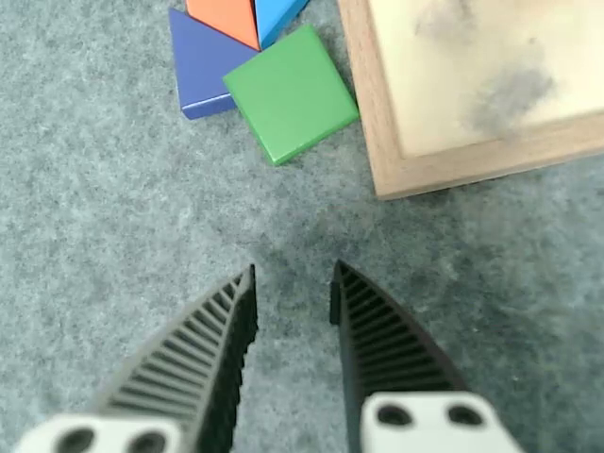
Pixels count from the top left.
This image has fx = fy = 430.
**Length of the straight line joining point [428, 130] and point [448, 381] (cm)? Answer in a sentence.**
Taking depth into account, point [428, 130] and point [448, 381] are 8 centimetres apart.

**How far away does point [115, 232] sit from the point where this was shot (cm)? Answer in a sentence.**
Seen from the camera, point [115, 232] lies at a depth of 17 centimetres.

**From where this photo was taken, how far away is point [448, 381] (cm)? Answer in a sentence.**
The estimated depth of point [448, 381] from the camera is 8 centimetres.

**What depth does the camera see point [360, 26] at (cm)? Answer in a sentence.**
From the look of it, point [360, 26] is 15 centimetres from the camera.

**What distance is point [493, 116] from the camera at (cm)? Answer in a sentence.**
Point [493, 116] is at a depth of 13 centimetres.

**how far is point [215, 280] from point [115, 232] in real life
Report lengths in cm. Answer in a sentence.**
The Euclidean distance from point [115, 232] to point [215, 280] measures 5 centimetres.

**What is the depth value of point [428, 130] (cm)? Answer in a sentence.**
In this image, the depth of point [428, 130] is roughly 14 centimetres.

